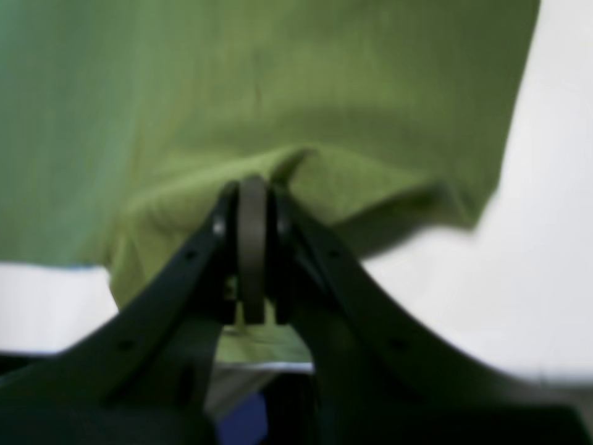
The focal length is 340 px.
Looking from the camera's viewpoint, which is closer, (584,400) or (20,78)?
(584,400)

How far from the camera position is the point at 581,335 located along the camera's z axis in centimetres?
13.6

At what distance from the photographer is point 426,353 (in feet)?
0.191

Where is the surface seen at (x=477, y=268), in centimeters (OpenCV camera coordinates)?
(7.5, 1.9, 14.8)

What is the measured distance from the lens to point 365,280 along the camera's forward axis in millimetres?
76

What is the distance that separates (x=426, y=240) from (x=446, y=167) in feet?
0.107

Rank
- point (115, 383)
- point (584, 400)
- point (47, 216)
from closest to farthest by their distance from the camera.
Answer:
point (115, 383) → point (584, 400) → point (47, 216)

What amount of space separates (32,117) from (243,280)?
28.9 cm

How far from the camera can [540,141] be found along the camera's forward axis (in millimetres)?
142

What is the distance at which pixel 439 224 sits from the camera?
15.4cm

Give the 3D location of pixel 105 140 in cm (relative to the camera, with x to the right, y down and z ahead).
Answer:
(-14.0, -6.0, 23.5)

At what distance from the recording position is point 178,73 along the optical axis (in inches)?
7.99

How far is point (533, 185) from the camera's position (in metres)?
0.142

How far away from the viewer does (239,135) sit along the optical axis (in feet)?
0.600

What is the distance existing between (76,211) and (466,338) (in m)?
0.265

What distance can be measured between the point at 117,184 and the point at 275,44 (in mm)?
143

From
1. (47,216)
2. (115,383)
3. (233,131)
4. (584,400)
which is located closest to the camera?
(115,383)

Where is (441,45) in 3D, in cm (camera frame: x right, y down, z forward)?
(6.3, -7.8, 15.5)

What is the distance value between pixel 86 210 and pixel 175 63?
0.421 feet

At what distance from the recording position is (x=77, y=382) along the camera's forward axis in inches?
1.88

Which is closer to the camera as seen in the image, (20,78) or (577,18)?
(577,18)

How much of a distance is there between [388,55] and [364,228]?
82 mm
